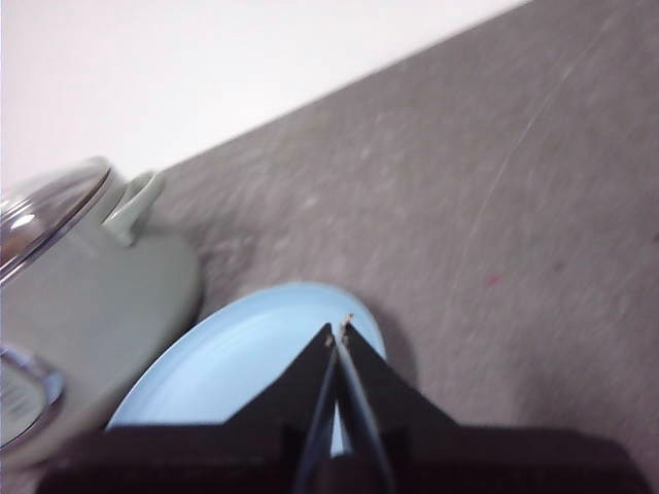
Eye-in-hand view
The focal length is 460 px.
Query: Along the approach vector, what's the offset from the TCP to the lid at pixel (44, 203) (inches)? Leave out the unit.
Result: 12.4
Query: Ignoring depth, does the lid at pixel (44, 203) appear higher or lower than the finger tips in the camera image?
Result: higher
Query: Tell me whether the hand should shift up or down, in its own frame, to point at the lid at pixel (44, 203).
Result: down
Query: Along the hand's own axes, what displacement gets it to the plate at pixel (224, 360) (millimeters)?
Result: left 82; down 129; forward 170
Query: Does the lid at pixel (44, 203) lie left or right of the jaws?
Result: left
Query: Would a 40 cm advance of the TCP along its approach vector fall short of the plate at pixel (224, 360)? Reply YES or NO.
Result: NO
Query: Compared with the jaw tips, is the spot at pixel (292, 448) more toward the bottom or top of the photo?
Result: bottom
